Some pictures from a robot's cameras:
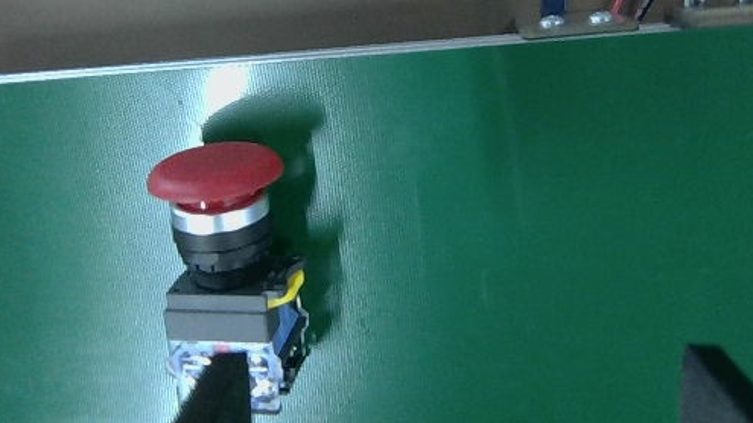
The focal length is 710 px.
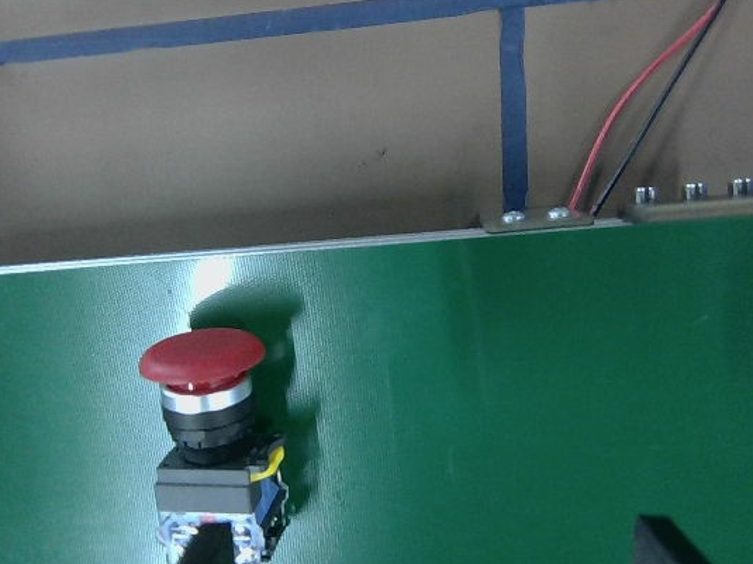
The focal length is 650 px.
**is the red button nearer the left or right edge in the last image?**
Left

